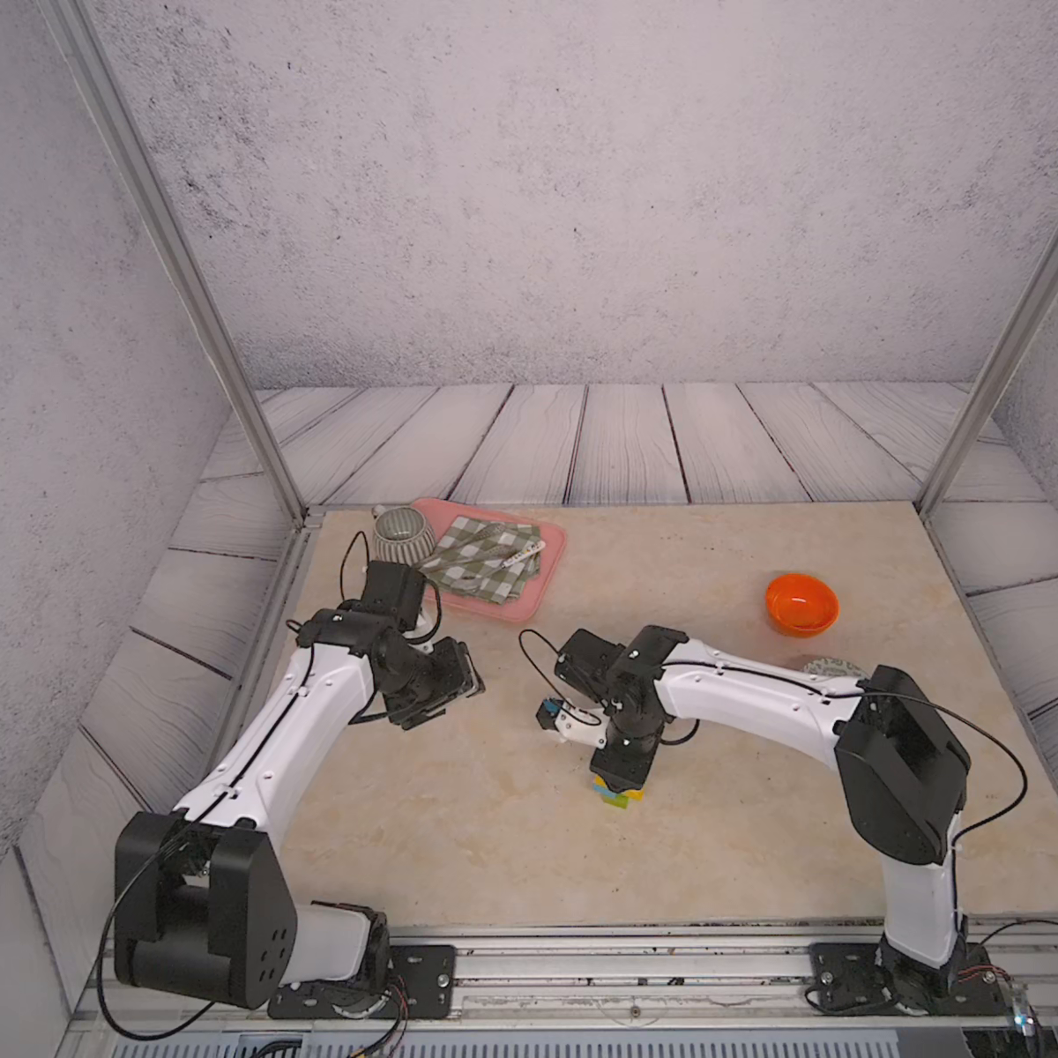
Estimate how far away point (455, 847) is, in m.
0.848
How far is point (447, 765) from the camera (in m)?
0.924
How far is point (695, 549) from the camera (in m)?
1.185
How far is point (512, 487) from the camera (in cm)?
123.9
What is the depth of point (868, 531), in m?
1.215
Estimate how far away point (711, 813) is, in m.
0.881
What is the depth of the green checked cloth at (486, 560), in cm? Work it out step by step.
Opposite edges: (434, 554), (539, 565)
Physical size ≈ 18.0 cm
Size in the image = √((539 − 434)² + (565 − 554)²) = 106 px
Focal length ≈ 670 px
Depth = focal length × physical size / size in the image = 670 × 18.0 / 106 = 113.8 cm
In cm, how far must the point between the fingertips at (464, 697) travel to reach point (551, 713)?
12.1
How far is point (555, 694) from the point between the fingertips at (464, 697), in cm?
12.7
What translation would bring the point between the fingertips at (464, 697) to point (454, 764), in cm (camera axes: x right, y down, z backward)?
-2.7, 11.0, -8.3
